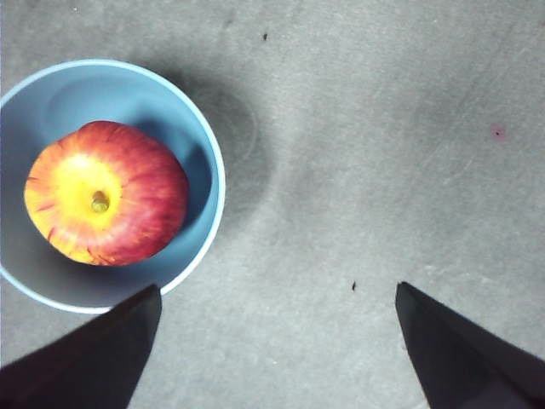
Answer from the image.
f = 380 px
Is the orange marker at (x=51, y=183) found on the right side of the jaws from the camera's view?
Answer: I don't see any orange marker in this image.
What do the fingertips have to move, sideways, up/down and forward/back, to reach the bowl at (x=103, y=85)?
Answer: Left: 9.5cm; up: 5.6cm; forward: 11.2cm.
